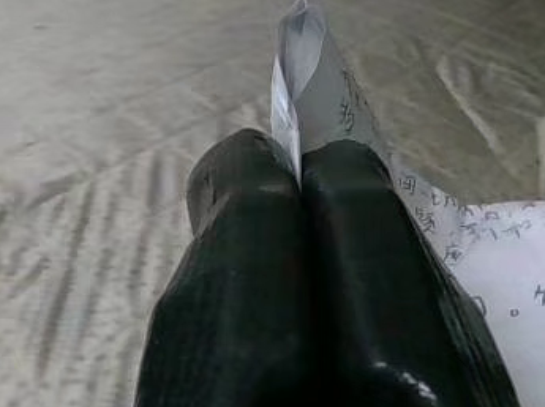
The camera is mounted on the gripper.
Q: What depth does the camera see the spot at (105, 336) at? Measure in inches.
A: ~21.2 in
Q: How far from the camera would you say the spot at (466, 303) is? Measure in inches.
A: ~2.8 in
Q: Can you estimate how far the spot at (105, 336) is from the spot at (348, 188)? Measure in inches.
A: ~19.5 in
Q: What's the camera depth reading for the spot at (304, 144)? Measure in inches.
A: ~3.9 in
Q: The spot at (120, 275) — depth? Measure in inches.
A: ~23.1 in
Q: i need the depth for the spot at (16, 10)
Measure in inches.
A: ~37.4 in
